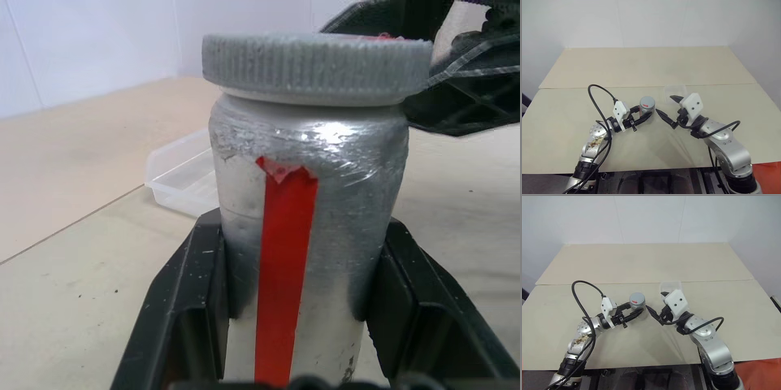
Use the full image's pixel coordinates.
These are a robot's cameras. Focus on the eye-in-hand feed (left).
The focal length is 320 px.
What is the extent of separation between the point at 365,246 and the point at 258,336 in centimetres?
3.3

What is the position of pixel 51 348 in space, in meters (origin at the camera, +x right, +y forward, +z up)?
(-0.112, 0.170, -0.082)

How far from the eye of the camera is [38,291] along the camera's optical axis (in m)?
0.21

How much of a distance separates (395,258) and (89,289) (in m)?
0.20

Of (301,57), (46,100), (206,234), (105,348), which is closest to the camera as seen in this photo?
(301,57)

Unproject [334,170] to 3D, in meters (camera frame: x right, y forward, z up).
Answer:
(0.013, 0.058, 0.004)

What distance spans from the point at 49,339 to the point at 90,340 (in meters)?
0.02

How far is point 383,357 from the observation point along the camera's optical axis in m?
0.07

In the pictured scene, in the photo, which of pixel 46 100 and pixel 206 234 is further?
pixel 46 100

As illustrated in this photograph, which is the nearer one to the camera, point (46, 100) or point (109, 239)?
point (109, 239)

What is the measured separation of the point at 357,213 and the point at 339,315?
2.7cm

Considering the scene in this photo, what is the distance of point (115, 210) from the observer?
28.8cm

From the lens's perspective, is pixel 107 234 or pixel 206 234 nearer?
pixel 206 234

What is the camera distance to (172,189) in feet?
0.91

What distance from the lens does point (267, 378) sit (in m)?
0.08

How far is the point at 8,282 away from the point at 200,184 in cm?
16.8

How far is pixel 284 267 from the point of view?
0.07 metres

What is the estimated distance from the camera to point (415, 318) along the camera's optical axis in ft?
0.20

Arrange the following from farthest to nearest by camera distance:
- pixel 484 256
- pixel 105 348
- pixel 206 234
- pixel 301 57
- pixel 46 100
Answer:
pixel 46 100, pixel 484 256, pixel 105 348, pixel 206 234, pixel 301 57

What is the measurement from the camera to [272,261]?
6.5 centimetres

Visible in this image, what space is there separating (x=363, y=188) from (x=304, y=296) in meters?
0.03

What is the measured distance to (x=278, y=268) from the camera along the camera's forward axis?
0.07 metres

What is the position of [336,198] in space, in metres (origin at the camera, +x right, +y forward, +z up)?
(0.014, 0.060, -0.001)
